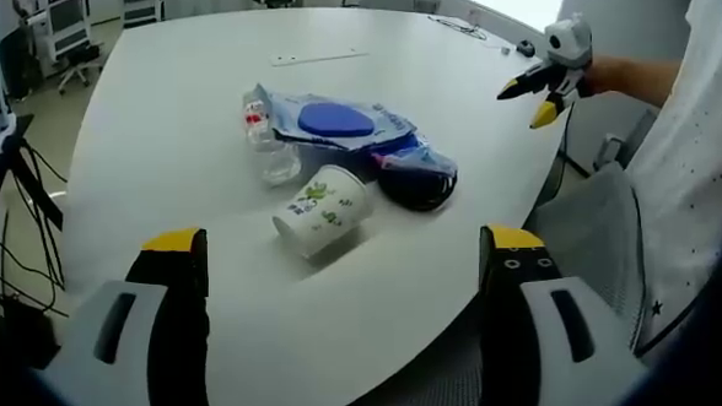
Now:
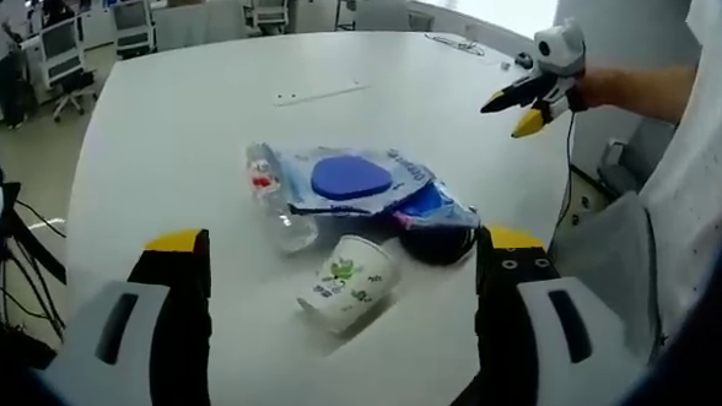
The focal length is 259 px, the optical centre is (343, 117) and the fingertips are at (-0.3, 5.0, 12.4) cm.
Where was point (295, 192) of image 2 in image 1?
[282, 124]
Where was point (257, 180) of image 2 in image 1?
[249, 117]
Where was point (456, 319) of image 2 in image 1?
[429, 263]
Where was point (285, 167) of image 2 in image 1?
[275, 106]
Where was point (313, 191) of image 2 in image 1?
[299, 127]
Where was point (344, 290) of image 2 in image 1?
[315, 209]
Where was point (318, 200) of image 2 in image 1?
[302, 133]
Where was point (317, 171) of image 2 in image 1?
[304, 112]
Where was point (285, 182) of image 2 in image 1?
[274, 116]
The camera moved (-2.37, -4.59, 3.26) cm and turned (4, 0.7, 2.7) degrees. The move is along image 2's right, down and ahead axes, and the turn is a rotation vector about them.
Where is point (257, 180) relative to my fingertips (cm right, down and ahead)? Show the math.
In image 1: (249, 117)
Lens distortion: too large to triangulate
Estimated depth: about 29.0 cm
Right of the camera: about -10.3 cm
Down from the camera: about 7.6 cm
Offset = (right, down, depth) - fingertips = (-10.3, 7.6, 29.0) - (-0.3, 5.0, 12.4) = (-10.0, 2.6, 16.6) cm
Is that point where the fingertips would close? no
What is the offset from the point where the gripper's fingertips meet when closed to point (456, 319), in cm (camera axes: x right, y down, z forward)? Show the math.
In image 1: (429, 263)
Lens distortion: too large to triangulate
Estimated depth: about 19.6 cm
Right of the camera: about 12.2 cm
Down from the camera: about 21.9 cm
Offset = (right, down, depth) - fingertips = (12.2, 21.9, 19.6) - (-0.3, 5.0, 12.4) = (12.5, 16.9, 7.2) cm
Is that point where the fingertips would close? no
